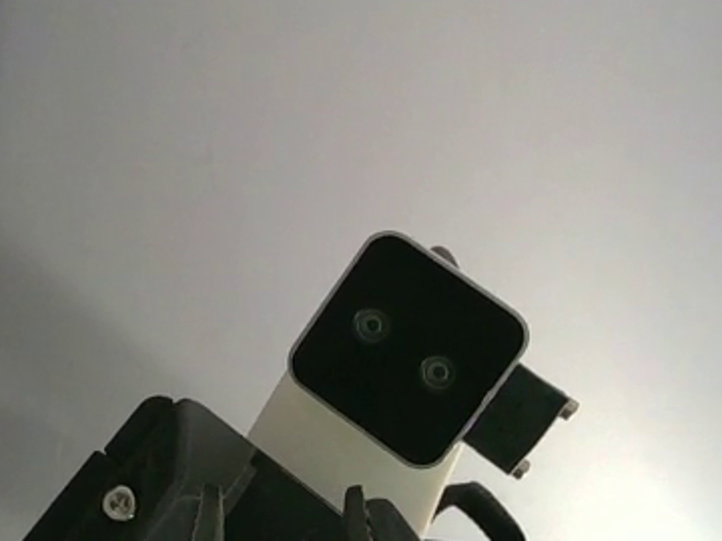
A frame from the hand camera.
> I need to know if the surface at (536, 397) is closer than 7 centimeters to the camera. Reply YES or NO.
NO
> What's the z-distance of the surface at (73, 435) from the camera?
69.6 centimeters
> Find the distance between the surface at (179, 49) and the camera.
69.1 centimeters
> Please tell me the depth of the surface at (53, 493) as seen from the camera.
69.8 centimeters
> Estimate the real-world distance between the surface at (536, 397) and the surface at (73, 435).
60.9 centimeters
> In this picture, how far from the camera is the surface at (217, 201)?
70.1 centimeters
